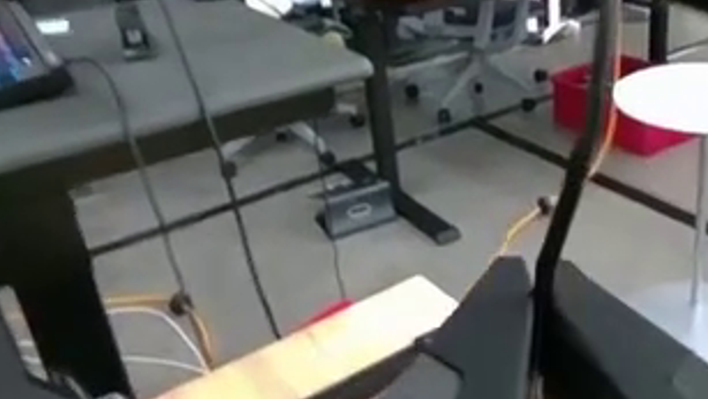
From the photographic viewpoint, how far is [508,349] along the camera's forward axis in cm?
7.5

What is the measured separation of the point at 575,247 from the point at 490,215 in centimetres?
33.9

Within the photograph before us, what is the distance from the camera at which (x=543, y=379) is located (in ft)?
0.30

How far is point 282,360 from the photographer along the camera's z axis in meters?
0.74

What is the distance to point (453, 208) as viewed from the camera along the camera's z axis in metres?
2.54

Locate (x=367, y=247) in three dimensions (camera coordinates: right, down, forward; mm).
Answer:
(54, 151, 2389)

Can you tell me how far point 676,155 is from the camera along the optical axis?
263.5 cm

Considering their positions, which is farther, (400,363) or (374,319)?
(374,319)

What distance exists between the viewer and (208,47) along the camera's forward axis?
0.98m

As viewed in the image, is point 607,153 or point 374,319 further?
point 607,153

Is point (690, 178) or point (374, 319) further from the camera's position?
point (690, 178)

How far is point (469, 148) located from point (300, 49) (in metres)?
2.08

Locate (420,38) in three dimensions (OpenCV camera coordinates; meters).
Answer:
(0.321, -0.756, 3.458)

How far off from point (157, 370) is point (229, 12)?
1183mm

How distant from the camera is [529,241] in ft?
7.51

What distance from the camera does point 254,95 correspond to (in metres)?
0.82

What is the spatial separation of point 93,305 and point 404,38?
9.219 feet

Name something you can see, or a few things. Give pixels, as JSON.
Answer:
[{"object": "cord", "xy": [561, 217]}]
